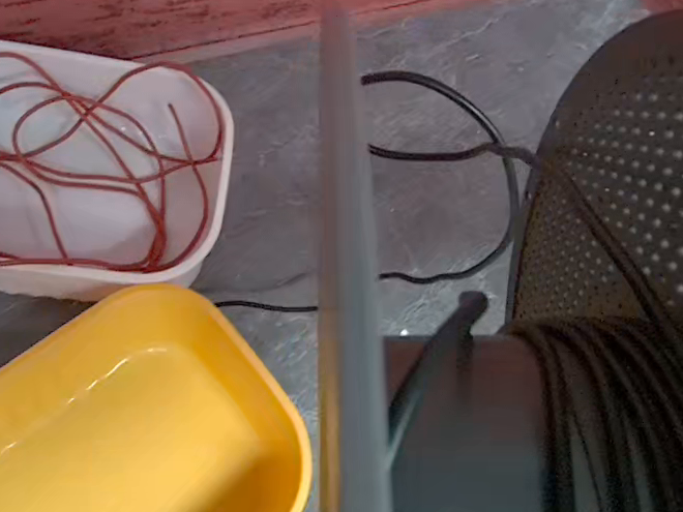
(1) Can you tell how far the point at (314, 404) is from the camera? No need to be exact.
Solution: It's 493 millimeters away.
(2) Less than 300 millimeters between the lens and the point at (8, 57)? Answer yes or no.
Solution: no
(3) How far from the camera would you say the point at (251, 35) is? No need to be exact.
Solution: Roughly 636 millimeters.
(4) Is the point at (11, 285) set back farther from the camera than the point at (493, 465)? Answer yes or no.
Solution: yes
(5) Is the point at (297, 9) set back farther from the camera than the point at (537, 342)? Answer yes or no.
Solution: yes
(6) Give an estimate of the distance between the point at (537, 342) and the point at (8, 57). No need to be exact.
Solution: Around 478 millimeters, point to point.
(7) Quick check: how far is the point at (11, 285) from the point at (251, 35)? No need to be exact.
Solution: Best guess: 303 millimeters.
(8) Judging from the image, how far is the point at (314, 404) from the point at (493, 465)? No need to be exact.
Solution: It comes to 389 millimeters.
